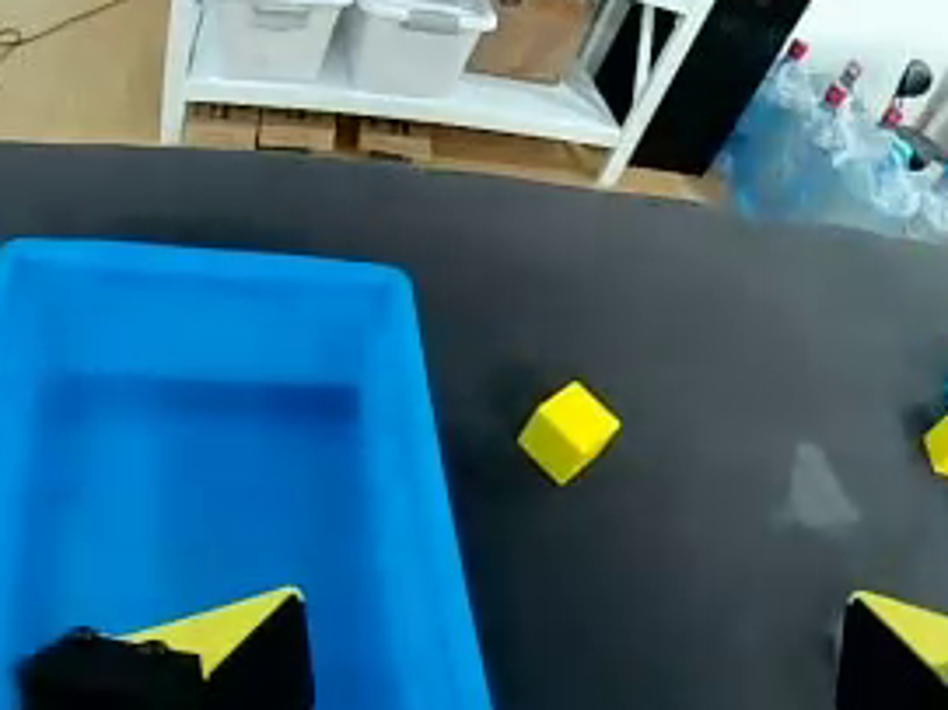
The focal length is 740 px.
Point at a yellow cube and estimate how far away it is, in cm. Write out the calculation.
Pixel: (575, 424)
Edges: (536, 463), (601, 399)
Size in pixels = sqrt((601 - 536)^2 + (463 - 399)^2) = 91 px
Real size ≈ 4.2 cm
Distance from the camera = focal length * real size / size in pixels = 740 * 4.2 / 91 = 34.2 cm
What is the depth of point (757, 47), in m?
1.821
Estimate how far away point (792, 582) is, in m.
0.355
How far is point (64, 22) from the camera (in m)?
1.475
